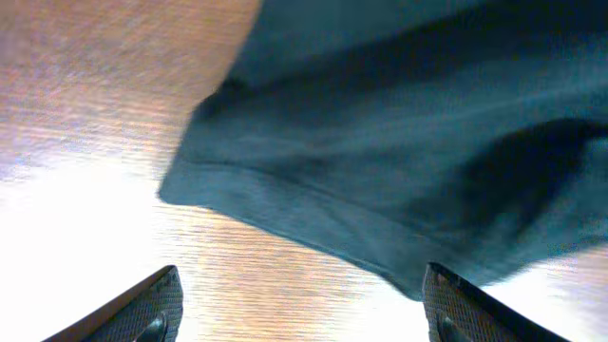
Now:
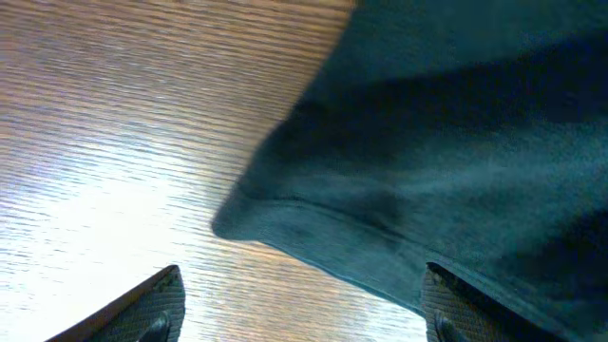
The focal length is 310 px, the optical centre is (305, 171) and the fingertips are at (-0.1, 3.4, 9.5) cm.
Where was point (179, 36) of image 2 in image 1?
[116, 29]
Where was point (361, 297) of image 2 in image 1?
[297, 252]
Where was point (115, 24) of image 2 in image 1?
[57, 19]
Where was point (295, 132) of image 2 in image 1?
[223, 106]
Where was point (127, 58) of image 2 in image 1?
[70, 49]
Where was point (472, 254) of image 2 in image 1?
[382, 202]
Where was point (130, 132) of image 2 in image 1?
[79, 115]
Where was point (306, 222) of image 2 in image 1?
[241, 185]
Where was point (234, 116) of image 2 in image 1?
[170, 96]
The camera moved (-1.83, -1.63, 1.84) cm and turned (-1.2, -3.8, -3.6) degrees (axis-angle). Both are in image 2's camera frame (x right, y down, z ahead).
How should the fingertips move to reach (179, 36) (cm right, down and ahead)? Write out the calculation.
In image 1: (116, 29)
Lens distortion: small
Without the rotation = (116, 29) rotated by (1.2, 3.8, 3.6) degrees = (151, 16)
Parallax in x = 151 - 179 = -28 px
Pixels from centre = 151 - 305 = -154 px
Depth = (focal length × move right - pixels from centre × move ahead) / parallax = (310 × (-1.83) - (-154) × 1.84) / (-28) = (-567.3 - (-283.36)) / (-28) = -283.94 / (-28) = 10.1 cm
Right of the camera = (x - centre x) × depth / focal length = (179 - 305) × 10.1 / 310 = -4.1 cm
Down from the camera = (y - centre y) × depth / focal length = (36 - 171) × 10.1 / 310 = -4.4 cm
Offset = (right, down, depth) - fingertips = (-4.1, -4.4, 10.1) - (-0.1, 3.4, 9.5) = (-4.0, -7.8, 0.6) cm
Between the fingers? no
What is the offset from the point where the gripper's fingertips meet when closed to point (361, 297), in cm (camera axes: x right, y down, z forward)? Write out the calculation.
In image 1: (297, 252)
Lens distortion: small
Without the rotation = (297, 252) rotated by (1.2, 3.8, 3.6) degrees = (313, 245)
Parallax in y = 245 - 297 = -52 px
Pixels from centre = 245 - 171 = 74 px
Depth = (focal length × move down - pixels from centre × move ahead) / parallax = (310 × (-1.63) - 74 × 1.84) / (-52) = (-505.3 - 136.16) / (-52) = -641.46 / (-52) = 12.3 cm
Right of the camera = (x - centre x) × depth / focal length = (361 - 305) × 12.3 / 310 = 2.2 cm
Down from the camera = (y - centre y) × depth / focal length = (297 - 171) × 12.3 / 310 = 5.0 cm
Offset = (right, down, depth) - fingertips = (2.2, 5.0, 12.3) - (-0.1, 3.4, 9.5) = (2.3, 1.6, 2.8) cm
Between the fingers? no
